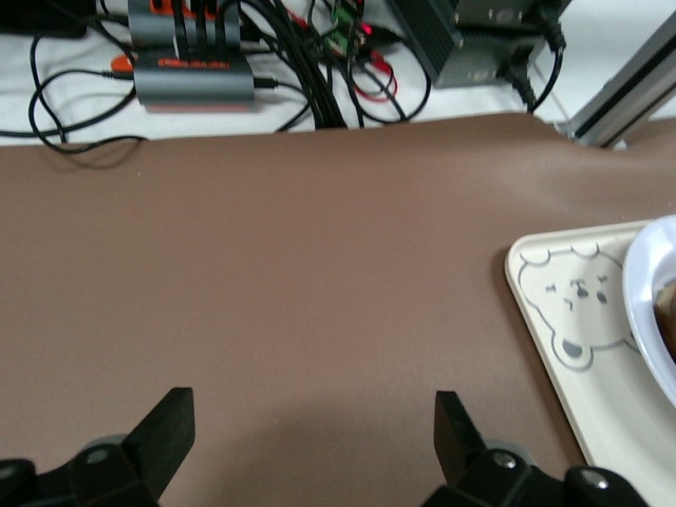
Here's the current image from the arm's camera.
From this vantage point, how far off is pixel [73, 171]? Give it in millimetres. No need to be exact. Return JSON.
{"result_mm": 296}
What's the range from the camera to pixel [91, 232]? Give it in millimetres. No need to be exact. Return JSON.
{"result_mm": 277}
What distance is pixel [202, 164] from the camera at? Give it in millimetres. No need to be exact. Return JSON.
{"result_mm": 322}
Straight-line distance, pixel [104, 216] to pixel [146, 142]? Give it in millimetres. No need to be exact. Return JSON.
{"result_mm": 72}
